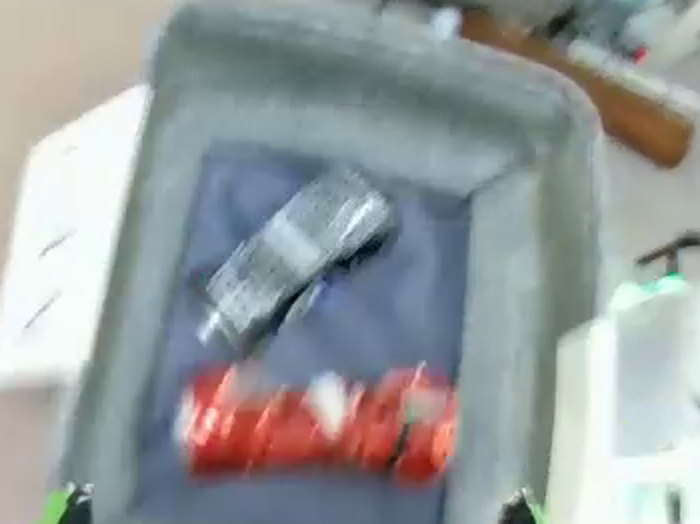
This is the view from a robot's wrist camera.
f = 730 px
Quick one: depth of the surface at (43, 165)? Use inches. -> 13.0 in
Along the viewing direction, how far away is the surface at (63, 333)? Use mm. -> 265 mm
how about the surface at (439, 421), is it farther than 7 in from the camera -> yep
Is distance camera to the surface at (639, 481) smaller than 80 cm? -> yep
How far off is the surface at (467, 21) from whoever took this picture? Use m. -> 1.642 m
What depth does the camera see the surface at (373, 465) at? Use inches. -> 13.2 in
